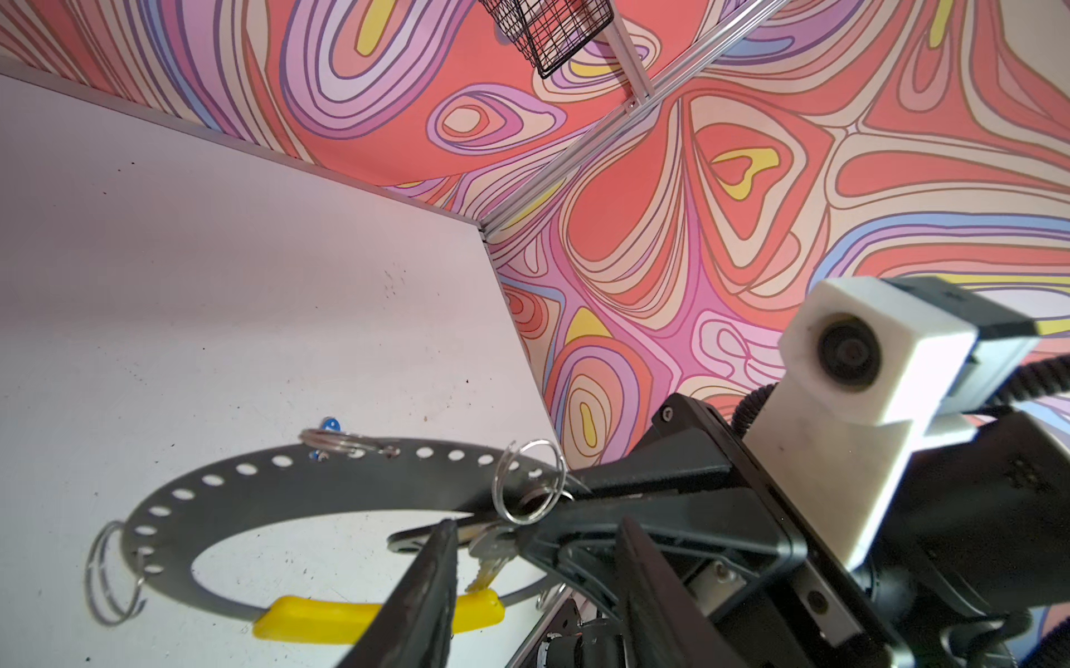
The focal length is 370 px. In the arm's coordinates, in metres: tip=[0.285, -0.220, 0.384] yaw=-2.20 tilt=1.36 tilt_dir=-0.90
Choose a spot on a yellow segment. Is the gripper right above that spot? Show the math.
Yellow segment: at (324, 618)
Where the gripper would land: (112, 656)
Error right in the picture ~ -0.010 m, after correcting for the viewing angle (in raw pixels, the point is right of the landing spot)
Error up in the picture ~ -0.008 m, after correcting for the viewing angle (in raw pixels, the point is above the landing spot)
Picture right, in the arm's axes = (cos(yaw), sin(yaw)) = (cos(-2.20), sin(-2.20)) = (-0.589, -0.808)
Picture up, in the arm's axes = (-sin(yaw), cos(yaw)) = (0.808, -0.589)
Move = error right * picture right + error up * picture up = -0.010 * (-0.589, -0.808) + (-0.008) * (0.808, -0.589) = (-0.001, 0.013) m
Goal = tip + move = (0.285, -0.220) + (-0.001, 0.013) = (0.284, -0.207) m
Length of the move = sqrt((-0.001)**2 + 0.013**2) = 0.013 m
Lined up (within 0.02 m)? 0.013 < 0.02, so yes
